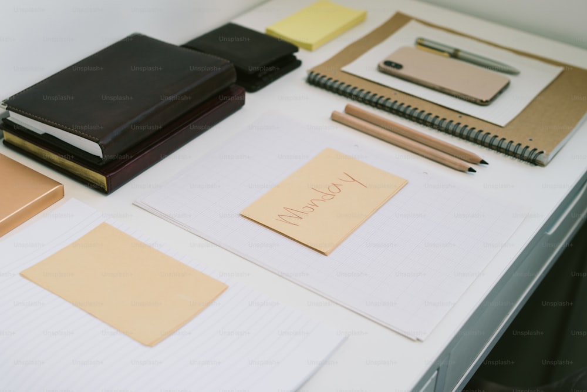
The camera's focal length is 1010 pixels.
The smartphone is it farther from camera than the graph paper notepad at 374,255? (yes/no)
yes
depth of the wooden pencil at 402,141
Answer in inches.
I'd estimate 37.1 in.
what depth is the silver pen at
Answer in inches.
42.0 in from the camera.
